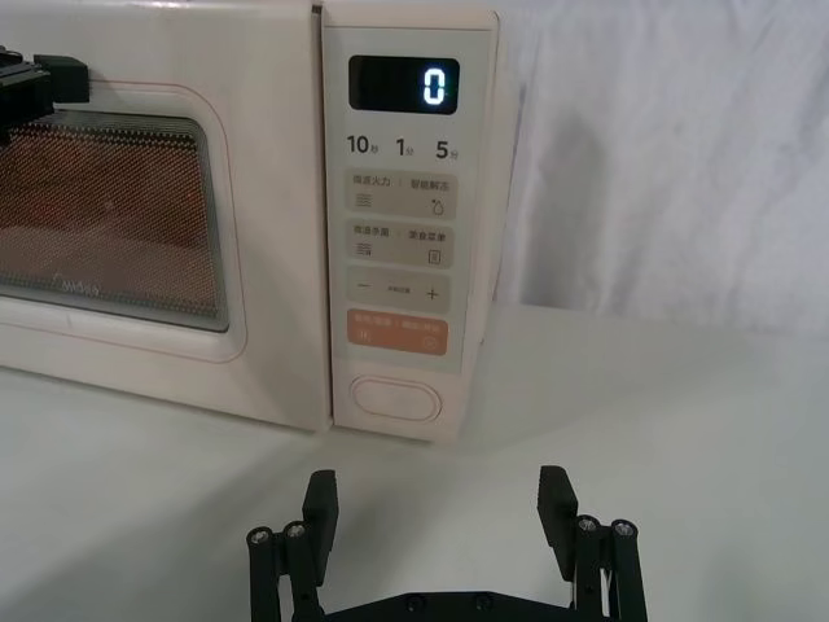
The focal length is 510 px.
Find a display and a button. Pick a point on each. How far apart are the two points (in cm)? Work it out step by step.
Display: at (384, 83), depth ~ 23.9 cm
Button: at (393, 398), depth ~ 31.5 cm
Offset across the image ~ 16.0 cm
Depth offset = 31.5 - 23.9 = 7.6 cm
Total distance = sqrt(offset across the image**2 + depth offset**2) = sqrt(16.0**2 + 7.6**2) = 17.7 cm
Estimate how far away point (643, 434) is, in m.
0.359
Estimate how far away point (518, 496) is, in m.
0.303
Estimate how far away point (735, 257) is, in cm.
55.8
